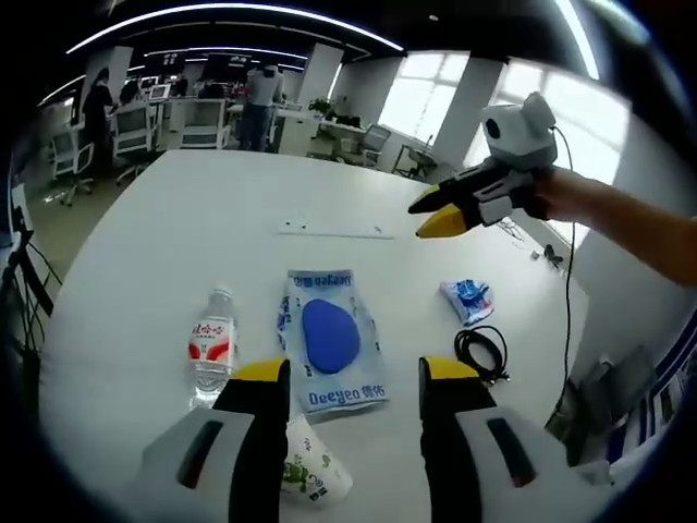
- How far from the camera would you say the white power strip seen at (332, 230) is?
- 51 centimetres
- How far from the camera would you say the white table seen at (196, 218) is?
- 39 centimetres
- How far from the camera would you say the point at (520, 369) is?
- 33 centimetres
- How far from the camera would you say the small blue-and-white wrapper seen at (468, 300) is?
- 42 centimetres
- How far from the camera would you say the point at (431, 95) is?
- 289 centimetres
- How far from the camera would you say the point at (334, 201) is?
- 64 centimetres
